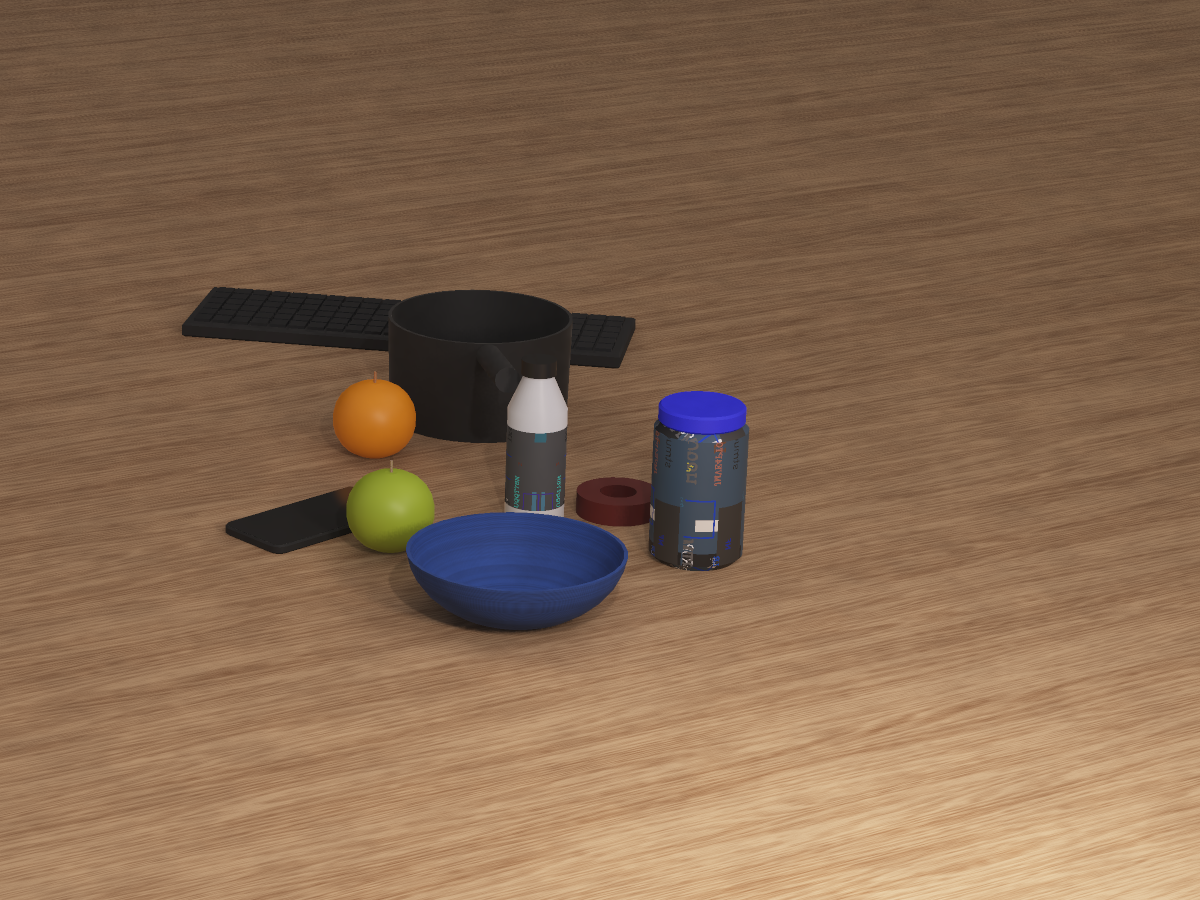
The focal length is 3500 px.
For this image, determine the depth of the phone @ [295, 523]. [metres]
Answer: 2.94 m.
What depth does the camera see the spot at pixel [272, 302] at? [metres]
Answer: 3.50 m.
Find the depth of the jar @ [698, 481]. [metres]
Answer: 2.86 m.
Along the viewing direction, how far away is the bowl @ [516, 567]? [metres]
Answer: 2.84 m.
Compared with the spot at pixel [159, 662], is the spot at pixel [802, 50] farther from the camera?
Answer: Yes.
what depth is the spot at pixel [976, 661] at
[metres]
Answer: 2.73 m.
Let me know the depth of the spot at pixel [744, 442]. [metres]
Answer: 2.87 m.
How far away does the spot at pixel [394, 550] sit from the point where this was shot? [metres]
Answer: 2.89 m.
